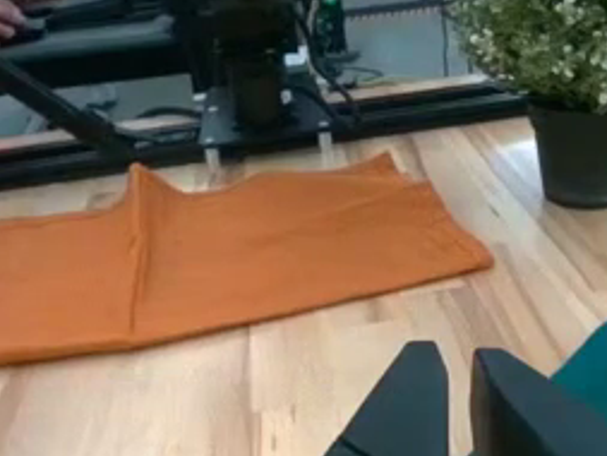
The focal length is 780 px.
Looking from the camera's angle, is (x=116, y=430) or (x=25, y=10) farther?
(x=25, y=10)

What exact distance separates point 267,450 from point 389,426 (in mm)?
304

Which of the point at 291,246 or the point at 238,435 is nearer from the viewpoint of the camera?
the point at 238,435

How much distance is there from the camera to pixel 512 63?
1.617 feet

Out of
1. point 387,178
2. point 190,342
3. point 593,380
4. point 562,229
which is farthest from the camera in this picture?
point 387,178

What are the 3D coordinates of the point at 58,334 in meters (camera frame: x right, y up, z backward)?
(-0.146, -0.065, -0.481)

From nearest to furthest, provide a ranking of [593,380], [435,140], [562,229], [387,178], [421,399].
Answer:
[421,399]
[593,380]
[562,229]
[387,178]
[435,140]

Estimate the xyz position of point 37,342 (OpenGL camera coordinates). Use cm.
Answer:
(-15.6, -6.8, -47.4)

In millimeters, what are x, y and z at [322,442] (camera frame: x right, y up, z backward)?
(10, -102, -367)

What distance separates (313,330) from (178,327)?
0.081 m

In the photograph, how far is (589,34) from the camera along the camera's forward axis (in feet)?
1.511

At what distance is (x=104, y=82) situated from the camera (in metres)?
1.132

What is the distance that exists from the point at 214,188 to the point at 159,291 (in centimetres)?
19.0

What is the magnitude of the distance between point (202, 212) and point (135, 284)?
0.121 m

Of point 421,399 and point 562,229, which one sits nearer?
point 421,399

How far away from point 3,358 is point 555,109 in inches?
15.01

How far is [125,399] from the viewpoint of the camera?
42.4 cm

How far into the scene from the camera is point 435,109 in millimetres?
767

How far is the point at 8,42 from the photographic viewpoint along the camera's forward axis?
112.7 centimetres

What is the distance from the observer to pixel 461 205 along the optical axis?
59.2 cm

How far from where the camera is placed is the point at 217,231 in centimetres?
59.3

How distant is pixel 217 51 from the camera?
0.743 metres

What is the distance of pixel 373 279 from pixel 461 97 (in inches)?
14.13
